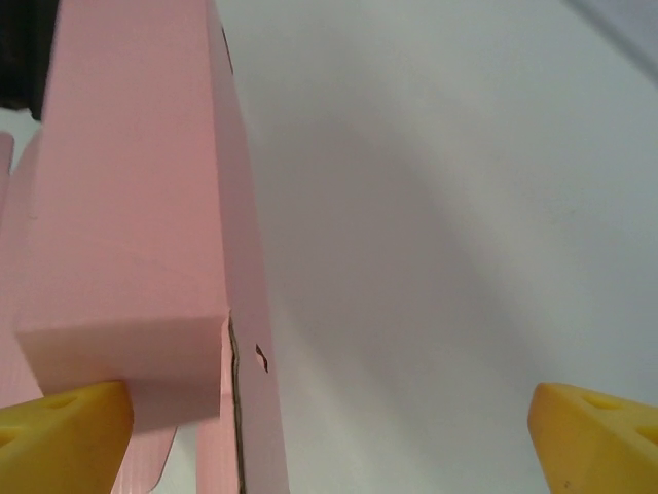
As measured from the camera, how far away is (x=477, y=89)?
37.0 centimetres

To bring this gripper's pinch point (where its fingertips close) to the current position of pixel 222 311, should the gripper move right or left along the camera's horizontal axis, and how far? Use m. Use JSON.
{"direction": "left", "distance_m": 0.023}

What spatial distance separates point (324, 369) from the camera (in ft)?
0.91

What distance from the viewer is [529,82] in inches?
14.73

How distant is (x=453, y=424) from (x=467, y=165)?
204 mm

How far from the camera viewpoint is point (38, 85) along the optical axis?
16.3cm

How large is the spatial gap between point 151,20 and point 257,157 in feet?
0.71

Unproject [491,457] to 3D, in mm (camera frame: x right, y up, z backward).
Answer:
(105, -138, -260)

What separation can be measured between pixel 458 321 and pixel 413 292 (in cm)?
3.8

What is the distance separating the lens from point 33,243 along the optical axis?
0.08 m

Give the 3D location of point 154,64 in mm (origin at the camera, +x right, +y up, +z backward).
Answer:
(-50, 51, -112)

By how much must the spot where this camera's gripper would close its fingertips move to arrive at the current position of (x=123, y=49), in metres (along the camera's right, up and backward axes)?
(-0.060, 0.091, -0.019)

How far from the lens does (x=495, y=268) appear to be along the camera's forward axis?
12.07 inches

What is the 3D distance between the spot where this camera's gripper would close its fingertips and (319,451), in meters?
0.19

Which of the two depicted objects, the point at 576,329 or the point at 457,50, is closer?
the point at 576,329

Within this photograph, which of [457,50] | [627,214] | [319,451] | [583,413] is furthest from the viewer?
[457,50]

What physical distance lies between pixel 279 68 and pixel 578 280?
1.027 feet

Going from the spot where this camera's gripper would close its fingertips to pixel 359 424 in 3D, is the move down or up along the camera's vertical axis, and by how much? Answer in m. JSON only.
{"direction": "down", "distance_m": 0.082}

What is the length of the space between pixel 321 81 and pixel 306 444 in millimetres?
300

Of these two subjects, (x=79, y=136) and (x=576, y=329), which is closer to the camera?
(x=79, y=136)

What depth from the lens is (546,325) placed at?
29.2 centimetres

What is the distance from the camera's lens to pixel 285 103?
1.176ft

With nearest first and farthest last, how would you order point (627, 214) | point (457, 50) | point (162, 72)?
point (162, 72) < point (627, 214) < point (457, 50)

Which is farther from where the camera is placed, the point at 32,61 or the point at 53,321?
the point at 32,61

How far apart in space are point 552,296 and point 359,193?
167 mm

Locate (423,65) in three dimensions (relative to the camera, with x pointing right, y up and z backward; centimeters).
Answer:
(8.7, 17.1, -37.8)

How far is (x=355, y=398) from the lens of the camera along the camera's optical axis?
0.27m
